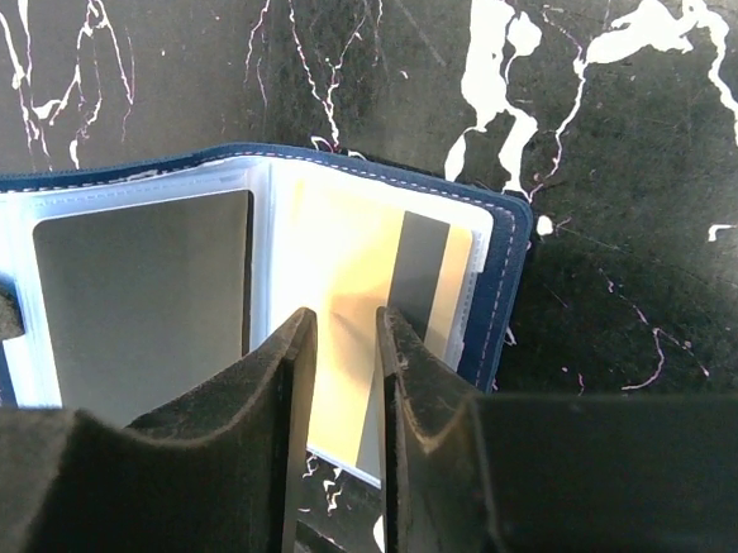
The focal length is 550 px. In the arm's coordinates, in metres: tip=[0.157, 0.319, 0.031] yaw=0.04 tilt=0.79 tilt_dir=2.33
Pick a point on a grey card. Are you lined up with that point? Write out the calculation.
Grey card: at (144, 265)
Spot straight below the gripper: (362, 308)
Gap right in the picture ≈ -0.036 m
Gap up in the picture ≈ 0.018 m
Picture right, in the arm's axes = (cos(yaw), sin(yaw)) = (cos(0.04), sin(0.04)) = (0.999, 0.040)
Picture up, in the arm's axes = (-sin(yaw), cos(yaw)) = (-0.040, 0.999)
Move = gap right × picture right + gap up × picture up = -0.036 × (0.999, 0.040) + 0.018 × (-0.040, 0.999) = (-0.037, 0.017) m
Target = tip + move = (0.157, 0.319) + (-0.037, 0.017) = (0.120, 0.336) m
Length of the move = √((-0.037)² + 0.017²) = 0.041 m
Lined up (within 0.02 m)? 0.041 ≥ 0.02, so no
